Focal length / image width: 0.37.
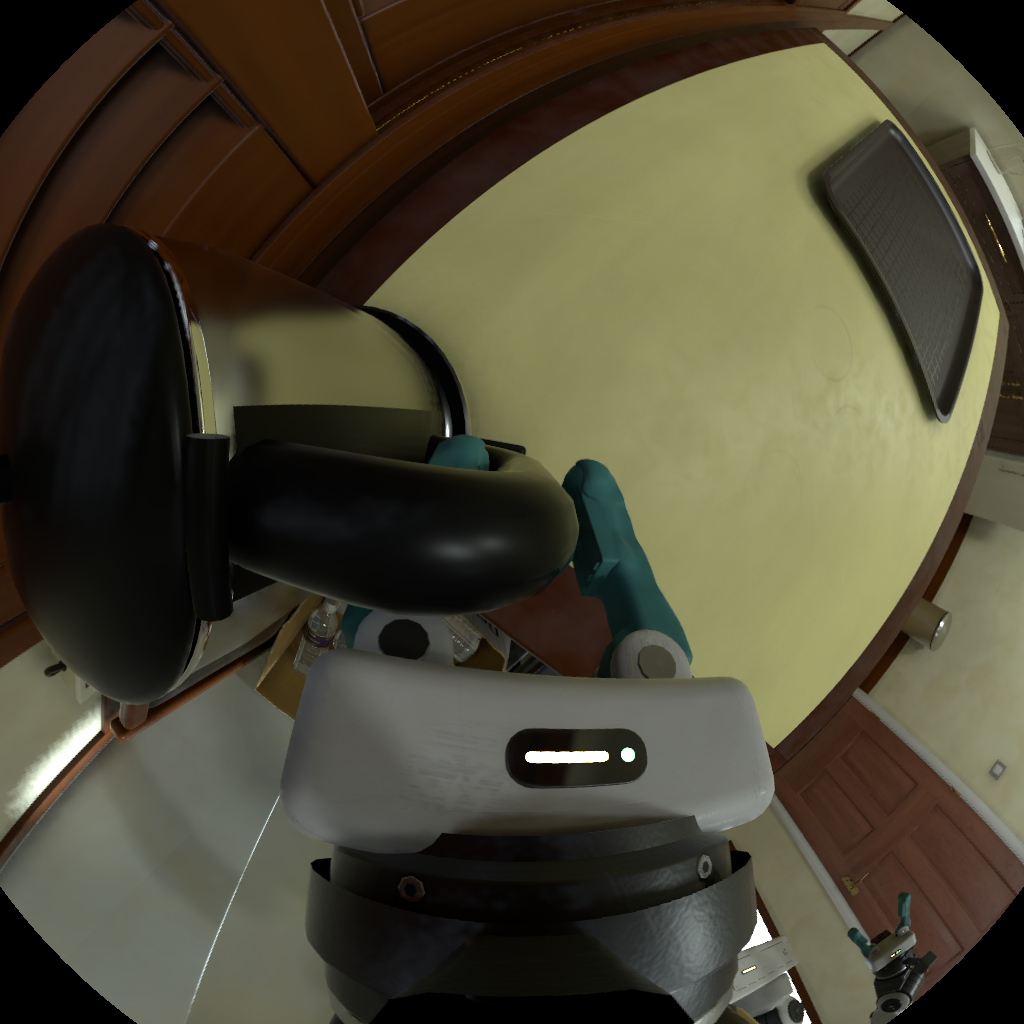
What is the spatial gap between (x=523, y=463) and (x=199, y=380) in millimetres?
83

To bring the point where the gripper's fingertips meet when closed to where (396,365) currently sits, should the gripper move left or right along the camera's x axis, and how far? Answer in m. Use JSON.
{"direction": "left", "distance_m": 0.050}

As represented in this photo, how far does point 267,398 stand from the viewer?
6.0 centimetres

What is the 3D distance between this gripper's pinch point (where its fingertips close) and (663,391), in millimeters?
174

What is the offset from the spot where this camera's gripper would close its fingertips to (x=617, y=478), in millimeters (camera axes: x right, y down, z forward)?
(69, -12, 133)

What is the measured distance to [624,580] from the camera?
0.296ft

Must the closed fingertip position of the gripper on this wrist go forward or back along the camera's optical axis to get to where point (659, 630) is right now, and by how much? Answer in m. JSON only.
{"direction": "back", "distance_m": 0.043}

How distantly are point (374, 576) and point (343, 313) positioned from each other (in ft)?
0.341

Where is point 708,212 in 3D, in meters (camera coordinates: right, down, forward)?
(0.157, -0.239, 0.211)

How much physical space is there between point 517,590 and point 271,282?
92mm

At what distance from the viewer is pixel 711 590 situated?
0.280m

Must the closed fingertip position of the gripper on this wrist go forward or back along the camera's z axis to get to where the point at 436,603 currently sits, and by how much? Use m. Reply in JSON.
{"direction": "back", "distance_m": 0.067}

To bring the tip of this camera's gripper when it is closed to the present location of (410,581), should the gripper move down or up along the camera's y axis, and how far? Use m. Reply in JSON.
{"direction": "down", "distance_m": 0.021}

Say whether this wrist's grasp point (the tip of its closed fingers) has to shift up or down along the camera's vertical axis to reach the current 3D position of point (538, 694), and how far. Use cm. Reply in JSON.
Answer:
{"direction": "down", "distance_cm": 3.5}

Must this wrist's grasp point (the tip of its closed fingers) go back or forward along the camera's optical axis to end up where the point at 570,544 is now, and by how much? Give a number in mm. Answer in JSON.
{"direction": "back", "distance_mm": 51}

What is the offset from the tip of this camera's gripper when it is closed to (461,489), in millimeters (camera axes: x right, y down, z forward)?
(-11, 8, -66)

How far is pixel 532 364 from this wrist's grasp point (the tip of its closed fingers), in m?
0.142

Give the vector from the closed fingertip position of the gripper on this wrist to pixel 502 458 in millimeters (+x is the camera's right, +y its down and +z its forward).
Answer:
(-8, -11, 37)

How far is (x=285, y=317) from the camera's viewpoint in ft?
0.224

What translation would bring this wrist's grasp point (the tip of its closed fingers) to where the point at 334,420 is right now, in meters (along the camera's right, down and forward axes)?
(-0.046, -0.011, -0.039)
